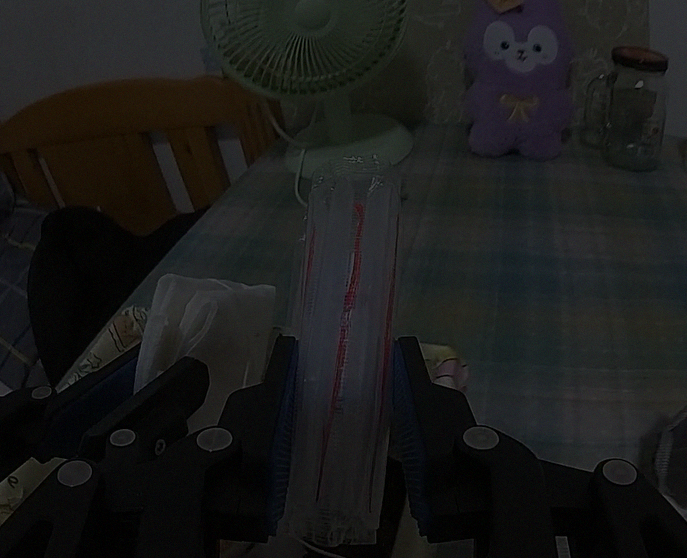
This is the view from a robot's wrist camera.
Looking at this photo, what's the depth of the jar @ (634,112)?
42.1 cm.
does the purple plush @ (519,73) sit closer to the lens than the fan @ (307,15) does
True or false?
False.
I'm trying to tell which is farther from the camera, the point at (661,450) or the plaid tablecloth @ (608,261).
The plaid tablecloth @ (608,261).
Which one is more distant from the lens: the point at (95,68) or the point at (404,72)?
The point at (95,68).
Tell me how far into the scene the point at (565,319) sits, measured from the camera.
32.4 cm.
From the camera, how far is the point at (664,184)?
43.4 cm.
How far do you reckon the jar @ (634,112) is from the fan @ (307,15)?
37.5 cm.
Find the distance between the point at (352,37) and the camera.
41.2 cm.
